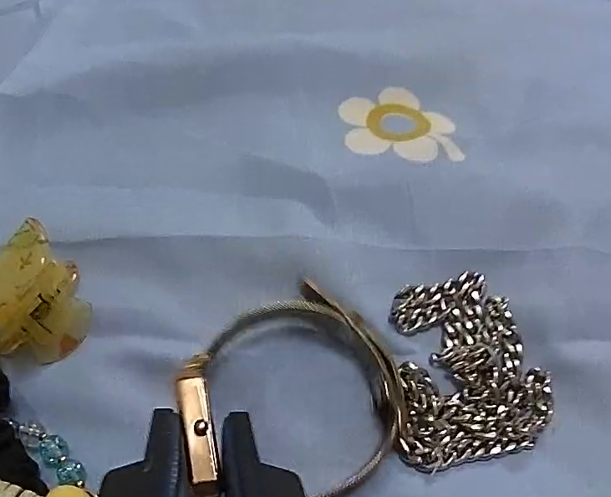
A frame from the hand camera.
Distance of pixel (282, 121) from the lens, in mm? Approximately 199 millimeters.
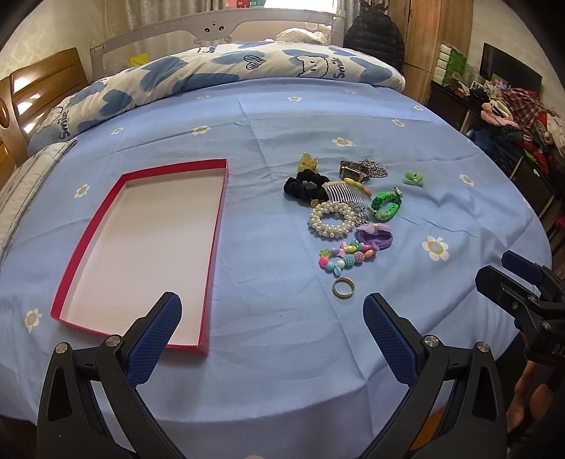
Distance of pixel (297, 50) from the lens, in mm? Approximately 766 millimeters.
